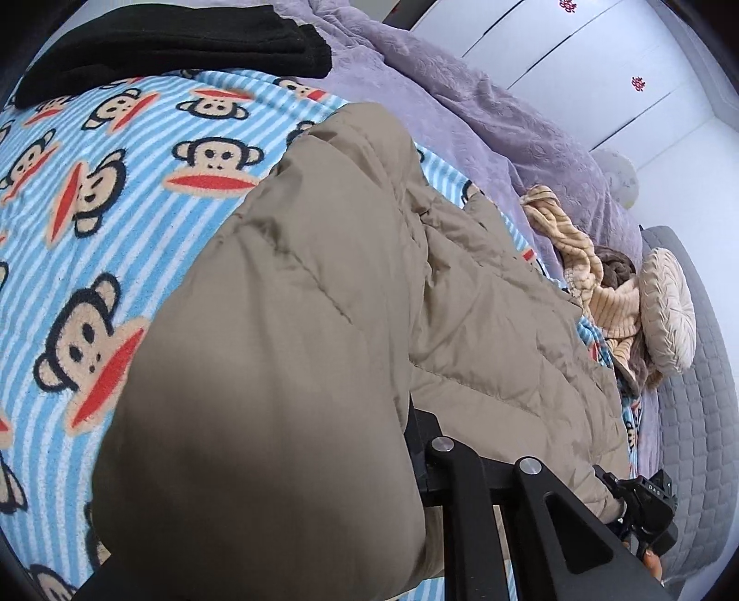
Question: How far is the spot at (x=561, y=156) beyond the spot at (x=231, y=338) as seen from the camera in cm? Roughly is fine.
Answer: 48 cm

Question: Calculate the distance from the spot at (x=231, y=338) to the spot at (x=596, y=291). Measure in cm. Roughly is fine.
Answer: 72 cm

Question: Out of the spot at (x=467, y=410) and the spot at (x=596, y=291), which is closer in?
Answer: The spot at (x=467, y=410)

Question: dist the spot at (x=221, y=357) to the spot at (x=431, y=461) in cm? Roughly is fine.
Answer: 6 cm

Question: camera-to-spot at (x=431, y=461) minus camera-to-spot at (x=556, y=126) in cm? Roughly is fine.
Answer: -47 cm

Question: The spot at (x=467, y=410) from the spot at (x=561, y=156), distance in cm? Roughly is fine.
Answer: 75 cm

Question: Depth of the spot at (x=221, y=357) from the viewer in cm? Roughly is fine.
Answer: 6 cm

